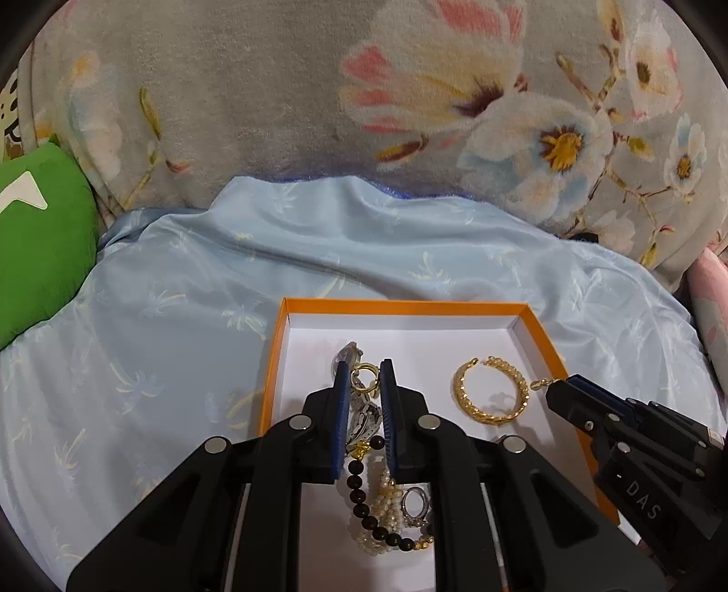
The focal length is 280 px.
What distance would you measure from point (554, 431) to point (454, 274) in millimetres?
162

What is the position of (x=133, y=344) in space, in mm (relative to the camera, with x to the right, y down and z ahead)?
(-184, 39, 165)

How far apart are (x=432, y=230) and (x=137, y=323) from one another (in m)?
0.285

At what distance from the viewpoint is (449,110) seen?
8.93 inches

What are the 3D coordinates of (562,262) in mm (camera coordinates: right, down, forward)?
(217, -37, 250)

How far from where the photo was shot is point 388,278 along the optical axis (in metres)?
0.231

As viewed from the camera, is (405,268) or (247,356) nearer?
(247,356)

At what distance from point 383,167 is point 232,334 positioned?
0.742 ft

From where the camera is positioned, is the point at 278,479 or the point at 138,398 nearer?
the point at 278,479

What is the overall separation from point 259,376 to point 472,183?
0.987ft

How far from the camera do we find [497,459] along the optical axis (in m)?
0.061

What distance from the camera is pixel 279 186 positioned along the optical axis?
0.268 meters

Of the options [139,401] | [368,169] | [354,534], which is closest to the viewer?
[354,534]

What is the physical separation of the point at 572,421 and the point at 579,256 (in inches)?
11.50

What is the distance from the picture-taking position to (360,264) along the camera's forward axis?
9.38 inches

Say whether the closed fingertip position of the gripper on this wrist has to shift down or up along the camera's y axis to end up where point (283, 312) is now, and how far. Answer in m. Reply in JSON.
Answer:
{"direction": "up", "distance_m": 0.024}

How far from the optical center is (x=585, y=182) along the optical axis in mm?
271

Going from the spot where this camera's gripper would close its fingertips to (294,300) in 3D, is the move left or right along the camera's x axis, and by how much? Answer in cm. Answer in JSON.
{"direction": "left", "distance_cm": 4.9}

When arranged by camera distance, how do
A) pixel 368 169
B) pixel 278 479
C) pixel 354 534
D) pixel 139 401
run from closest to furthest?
pixel 278 479
pixel 354 534
pixel 139 401
pixel 368 169

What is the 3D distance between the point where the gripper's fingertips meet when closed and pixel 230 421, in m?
0.096

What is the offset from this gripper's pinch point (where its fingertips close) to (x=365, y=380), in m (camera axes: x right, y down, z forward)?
(0.001, 0.022, 0.053)

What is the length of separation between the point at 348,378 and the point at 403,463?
0.160 feet

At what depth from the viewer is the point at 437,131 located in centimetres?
24.7

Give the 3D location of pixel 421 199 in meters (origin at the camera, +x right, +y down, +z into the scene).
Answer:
(0.059, -0.100, 0.274)

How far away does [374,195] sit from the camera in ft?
0.846

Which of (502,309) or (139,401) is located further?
(502,309)

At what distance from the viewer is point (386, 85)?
209 millimetres
